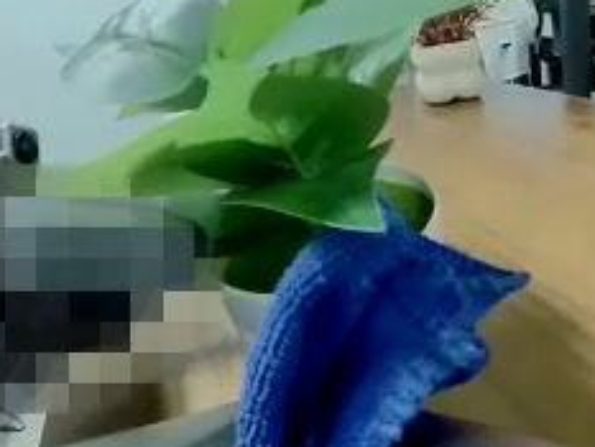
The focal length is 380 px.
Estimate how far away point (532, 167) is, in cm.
31.9
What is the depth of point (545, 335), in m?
0.174
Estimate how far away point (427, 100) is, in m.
0.542
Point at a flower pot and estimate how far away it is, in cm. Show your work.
Pixel: (453, 67)
Endpoints: (414, 77), (482, 67)
Span in pixels = √((482 − 414)² + (77 − 67)²) = 69 px
True span ≈ 9.7 cm
Distance = focal length × true span ÷ span in pixels = 380 × 9.7 ÷ 69 = 53.4 cm
